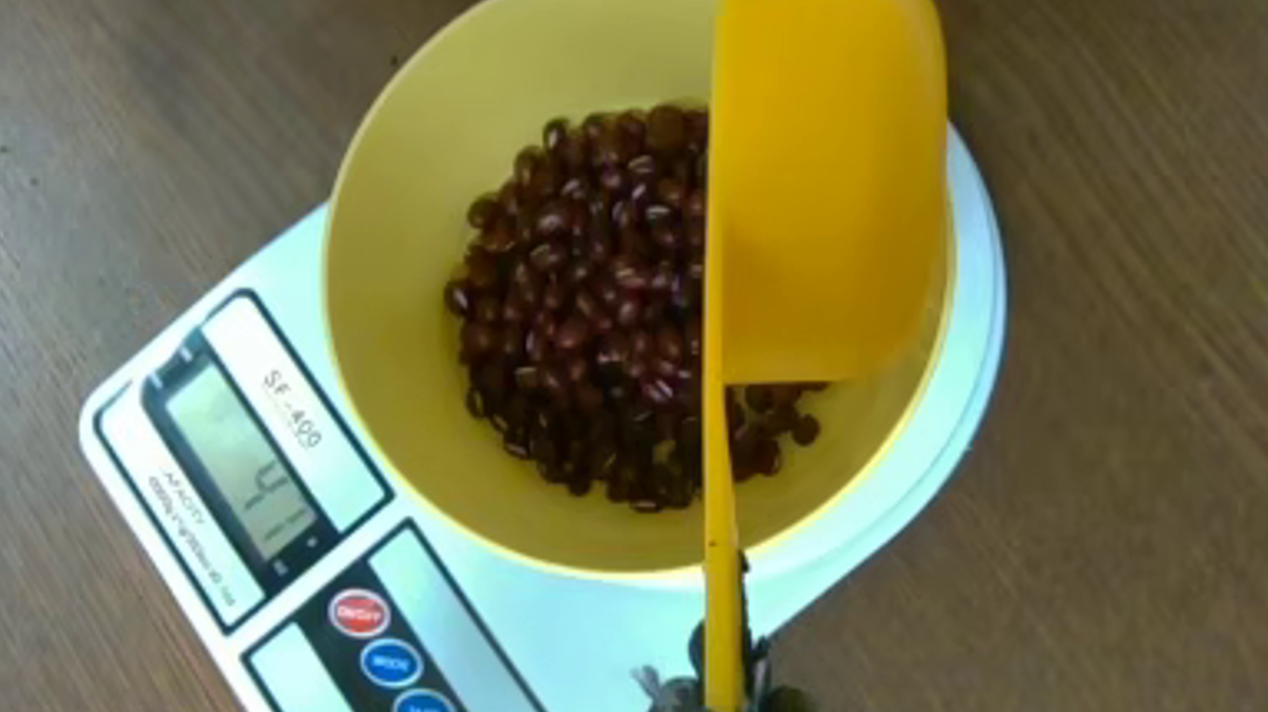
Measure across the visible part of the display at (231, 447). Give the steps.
Actual size ≈ 5.0 cm
Opposite edges: (188, 381), (293, 542)
Apparent size = √((293 − 188)² + (542 − 381)²) = 192 px
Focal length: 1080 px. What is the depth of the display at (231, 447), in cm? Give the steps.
Depth = focal length × actual size ÷ apparent size = 1080 × 5.0 ÷ 192 = 28.1 cm
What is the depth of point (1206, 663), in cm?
26.1
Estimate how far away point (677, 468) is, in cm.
23.4
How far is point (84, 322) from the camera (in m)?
0.295
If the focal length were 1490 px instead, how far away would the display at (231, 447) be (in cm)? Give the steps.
Depth = focal length × actual size ÷ apparent size = 1490 × 5.0 ÷ 192 = 38.8 cm
